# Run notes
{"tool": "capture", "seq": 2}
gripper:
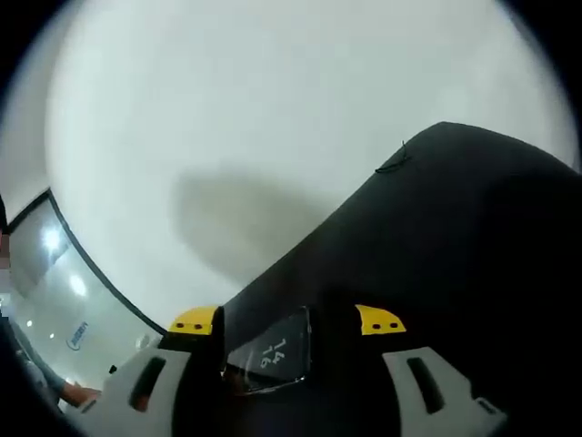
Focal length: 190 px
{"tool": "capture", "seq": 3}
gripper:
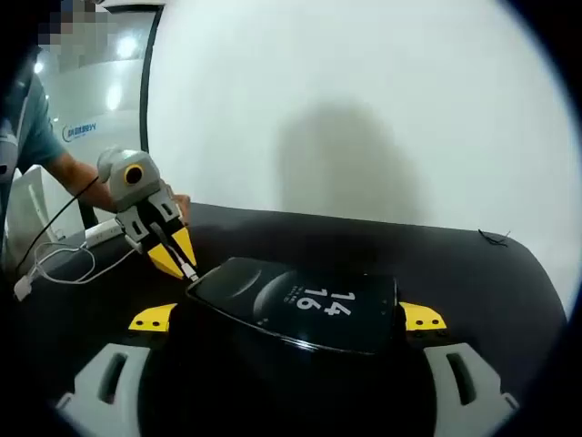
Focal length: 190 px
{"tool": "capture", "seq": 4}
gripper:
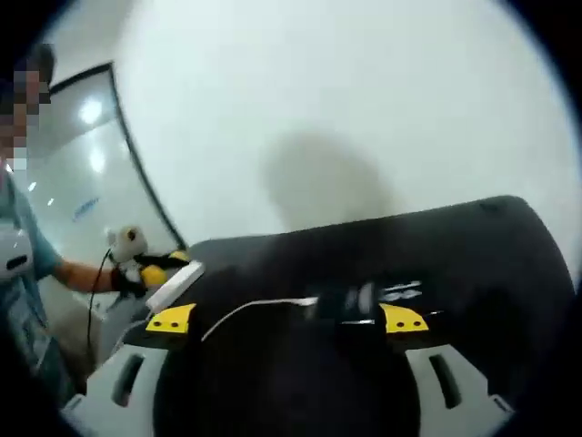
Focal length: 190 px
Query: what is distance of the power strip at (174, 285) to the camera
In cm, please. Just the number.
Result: 43
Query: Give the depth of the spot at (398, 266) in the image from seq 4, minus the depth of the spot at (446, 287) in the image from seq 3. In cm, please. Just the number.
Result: 11
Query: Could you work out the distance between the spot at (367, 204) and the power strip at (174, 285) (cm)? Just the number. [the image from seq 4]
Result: 52
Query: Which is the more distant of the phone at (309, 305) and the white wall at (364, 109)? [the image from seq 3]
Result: white wall
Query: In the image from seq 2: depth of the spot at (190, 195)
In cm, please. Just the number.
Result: 30
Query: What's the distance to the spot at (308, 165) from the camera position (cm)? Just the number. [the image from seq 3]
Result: 31
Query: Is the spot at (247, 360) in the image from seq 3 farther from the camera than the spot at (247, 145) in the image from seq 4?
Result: No
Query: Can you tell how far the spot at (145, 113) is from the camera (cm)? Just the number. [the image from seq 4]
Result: 60
